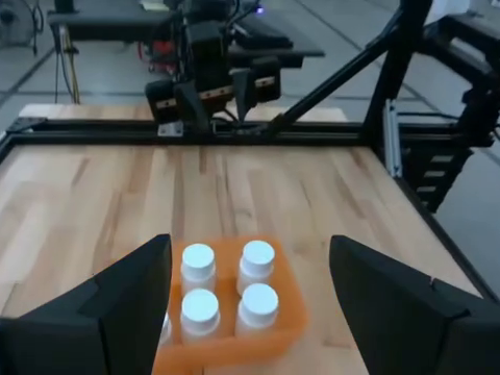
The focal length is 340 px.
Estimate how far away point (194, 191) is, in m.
0.57
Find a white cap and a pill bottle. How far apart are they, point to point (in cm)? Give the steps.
White cap: pixel (199, 267), depth ≈ 36.2 cm
Pill bottle: pixel (201, 316), depth ≈ 31.8 cm
Gap in the image plane ≈ 3.7 cm
Depth gap = 36.2 - 31.8 = 4.4 cm
Total distance = sqrt(gap in the image plane^2 + depth gap^2) = sqrt(3.7^2 + 4.4^2) = 5.7 cm
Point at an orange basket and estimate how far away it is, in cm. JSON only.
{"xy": [226, 349], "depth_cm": 33.8}
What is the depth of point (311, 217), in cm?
53.9
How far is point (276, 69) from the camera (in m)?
0.51
